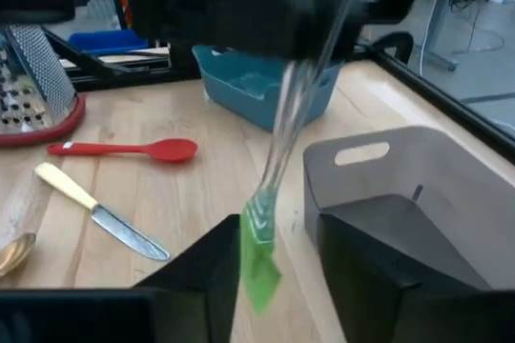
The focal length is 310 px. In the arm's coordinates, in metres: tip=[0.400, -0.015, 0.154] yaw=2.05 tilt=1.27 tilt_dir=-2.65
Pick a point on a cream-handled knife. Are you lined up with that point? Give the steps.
Cream-handled knife: at (118, 228)
Where the gripper would land, going straight down: (279, 226)
Gap right in the image ≈ -0.148 m
Gap up in the image ≈ 0.132 m
Image right, in the arm's axes = (cos(yaw), sin(yaw)) = (cos(2.05), sin(2.05)) = (-0.461, 0.887)
Image up, in the arm's axes = (-sin(yaw), cos(yaw)) = (-0.887, -0.461)
Move = gap right · image right + gap up · image up = -0.148 · (-0.461, 0.887) + 0.132 · (-0.887, -0.461) = (-0.049, -0.192) m
Target = tip + move = (0.400, -0.015) + (-0.049, -0.192) = (0.351, -0.207) m
Length of the move = √((-0.049)² + (-0.192)²) = 0.198 m
Lined up (within 0.02 m)? 0.198 ≥ 0.02, so no
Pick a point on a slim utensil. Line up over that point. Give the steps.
Slim utensil: at (174, 149)
Where the gripper would land, going straight down: (279, 226)
Gap right in the image ≈ -0.112 m
Gap up in the image ≈ 0.246 m
Image right, in the arm's axes = (cos(yaw), sin(yaw)) = (cos(2.05), sin(2.05)) = (-0.461, 0.887)
Image up, in the arm's axes = (-sin(yaw), cos(yaw)) = (-0.887, -0.461)
Move = gap right · image right + gap up · image up = -0.112 · (-0.461, 0.887) + 0.246 · (-0.887, -0.461) = (-0.167, -0.213) m
Target = tip + move = (0.400, -0.015) + (-0.167, -0.213) = (0.233, -0.228) m
Length of the move = √((-0.167)² + (-0.213)²) = 0.271 m
Already lined up (within 0.02 m)? 0.271 ≥ 0.02, so no
